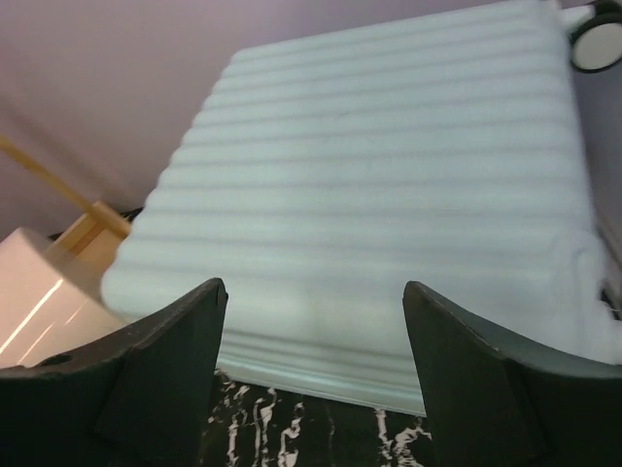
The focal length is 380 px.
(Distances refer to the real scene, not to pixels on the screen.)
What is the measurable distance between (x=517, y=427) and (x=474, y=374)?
17mm

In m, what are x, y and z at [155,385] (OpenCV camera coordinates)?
(-0.036, 0.034, 0.086)

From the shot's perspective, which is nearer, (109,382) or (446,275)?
(109,382)

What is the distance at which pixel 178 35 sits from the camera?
0.52 metres

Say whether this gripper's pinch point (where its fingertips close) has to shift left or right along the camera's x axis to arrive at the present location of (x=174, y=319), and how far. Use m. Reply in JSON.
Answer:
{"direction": "left", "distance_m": 0.035}

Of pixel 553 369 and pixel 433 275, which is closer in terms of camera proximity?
pixel 553 369

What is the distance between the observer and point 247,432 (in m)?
0.47

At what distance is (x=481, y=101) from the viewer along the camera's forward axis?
1.024 ft

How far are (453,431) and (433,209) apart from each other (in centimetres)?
19.5

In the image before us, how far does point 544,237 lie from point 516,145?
0.267ft

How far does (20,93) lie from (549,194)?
27.82 inches

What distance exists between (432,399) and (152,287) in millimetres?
264

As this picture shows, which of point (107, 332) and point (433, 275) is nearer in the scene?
point (433, 275)

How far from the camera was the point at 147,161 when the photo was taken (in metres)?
0.70

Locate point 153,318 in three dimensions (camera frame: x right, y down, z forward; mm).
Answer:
(-43, 22, 101)

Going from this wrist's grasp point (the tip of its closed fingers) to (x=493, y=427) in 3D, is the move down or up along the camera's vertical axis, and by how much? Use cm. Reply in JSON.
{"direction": "down", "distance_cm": 1.7}

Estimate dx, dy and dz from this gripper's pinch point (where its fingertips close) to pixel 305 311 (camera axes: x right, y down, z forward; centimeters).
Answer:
(-0.4, 3.0, 10.7)

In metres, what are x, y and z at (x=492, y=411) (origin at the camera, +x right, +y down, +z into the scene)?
(0.034, 0.033, 0.073)

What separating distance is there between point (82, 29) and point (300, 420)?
0.58 m

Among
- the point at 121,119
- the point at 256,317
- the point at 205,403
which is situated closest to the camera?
the point at 205,403

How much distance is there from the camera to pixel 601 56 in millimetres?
375

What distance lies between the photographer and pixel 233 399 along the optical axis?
1.647 feet

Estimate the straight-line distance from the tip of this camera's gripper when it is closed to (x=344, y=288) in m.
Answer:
0.11

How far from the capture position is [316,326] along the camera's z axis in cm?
25.2

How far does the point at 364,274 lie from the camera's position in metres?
0.26

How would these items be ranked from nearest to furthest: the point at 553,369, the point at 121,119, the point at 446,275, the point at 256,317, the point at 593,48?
the point at 553,369 → the point at 446,275 → the point at 256,317 → the point at 593,48 → the point at 121,119

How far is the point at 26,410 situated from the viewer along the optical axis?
51mm
